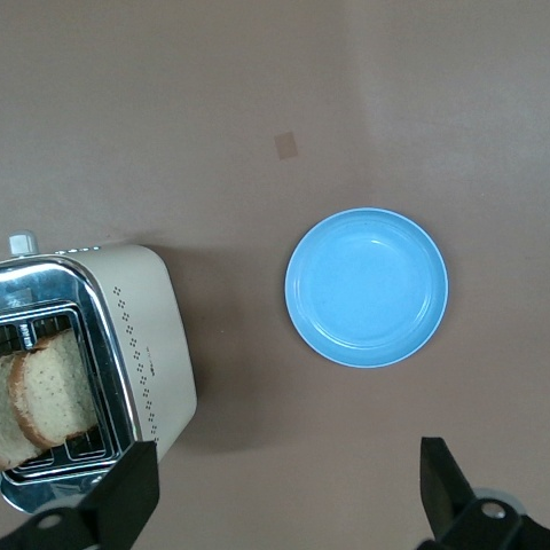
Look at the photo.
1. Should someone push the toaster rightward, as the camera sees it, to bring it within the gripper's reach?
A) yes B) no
A
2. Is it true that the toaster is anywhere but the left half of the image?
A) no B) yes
A
